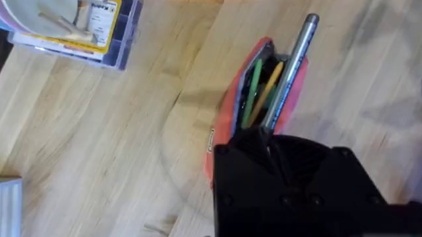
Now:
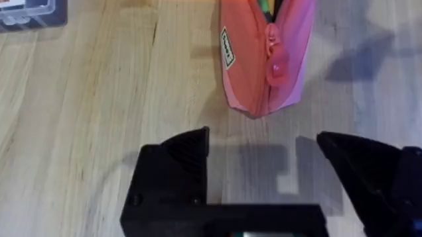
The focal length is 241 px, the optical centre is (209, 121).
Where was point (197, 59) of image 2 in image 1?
[196, 129]
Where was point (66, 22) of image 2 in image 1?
[123, 69]
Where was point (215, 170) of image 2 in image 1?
[179, 202]
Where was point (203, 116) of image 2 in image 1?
[185, 167]
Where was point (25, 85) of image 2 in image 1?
[88, 104]
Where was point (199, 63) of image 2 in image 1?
[196, 132]
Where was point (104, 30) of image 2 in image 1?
[145, 85]
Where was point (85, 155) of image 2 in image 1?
[110, 162]
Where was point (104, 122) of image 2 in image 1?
[126, 147]
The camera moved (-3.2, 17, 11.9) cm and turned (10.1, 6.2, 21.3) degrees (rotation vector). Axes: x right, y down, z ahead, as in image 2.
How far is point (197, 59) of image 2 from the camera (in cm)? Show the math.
In image 1: (196, 129)
Lens distortion: small
Without the rotation = (196, 129) rotated by (-10.1, -6.2, -21.3) degrees = (181, 181)
Disparity in y = 181 - 59 = 122 px
Pixels from centre = 181 - 121 = 60 px
Depth = (focal length × move down - pixels from centre × move ahead) / disparity = (241 × 17 - 60 × 11.9) / 122 = (4097 - 714) / 122 = 3383 / 122 = 27.7 cm
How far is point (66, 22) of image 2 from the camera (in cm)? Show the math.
In image 1: (123, 69)
Lens distortion: small
Without the rotation = (123, 69) rotated by (-10.1, -6.2, -21.3) degrees = (88, 151)
Disparity in y = 151 - 22 = 129 px
Pixels from centre = 151 - 121 = 30 px
Depth = (focal length × move down - pixels from centre × move ahead) / disparity = (241 × 17 - 30 × 11.9) / 129 = (4097 - 357) / 129 = 3740 / 129 = 29.0 cm
